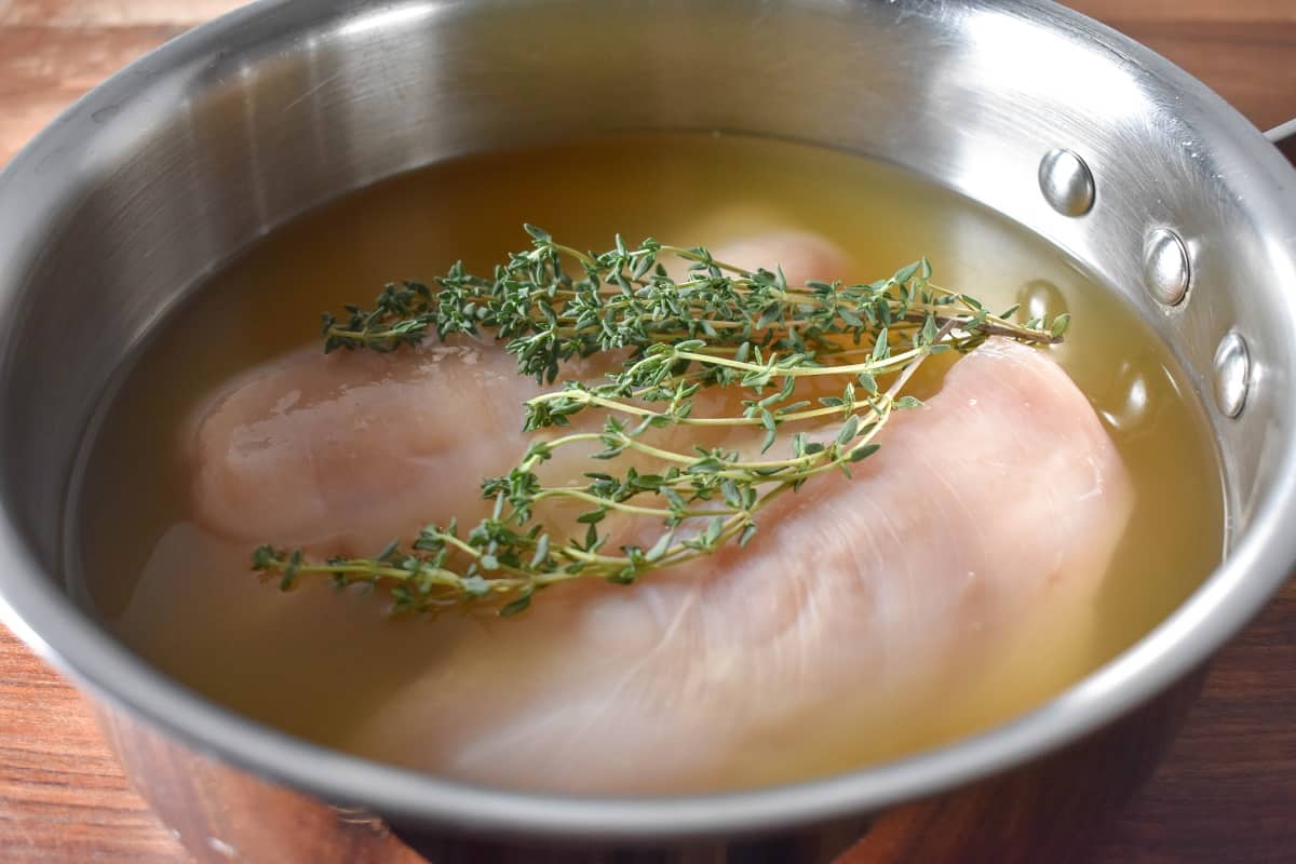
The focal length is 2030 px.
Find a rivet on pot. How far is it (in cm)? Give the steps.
Pixel: (1231, 375)
Endpoints: (1230, 416), (1232, 333)
Size in the image = √((1232 - 1230)² + (416 - 333)²) = 83 px
True size ≈ 1.5 cm
Distance = focal length × true size / size in the image = 2030 × 1.5 / 83 = 36.7 cm
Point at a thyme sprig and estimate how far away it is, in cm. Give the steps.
Pixel: (648, 401)
Endpoints: (259, 550), (1063, 316)
Size in the image = √((1063 - 259)² + (550 - 316)²) = 837 px
True size ≈ 14.8 cm
Distance = focal length × true size / size in the image = 2030 × 14.8 / 837 = 35.9 cm
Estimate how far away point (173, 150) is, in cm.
39.0
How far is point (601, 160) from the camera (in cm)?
44.0
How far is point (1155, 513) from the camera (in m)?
0.36
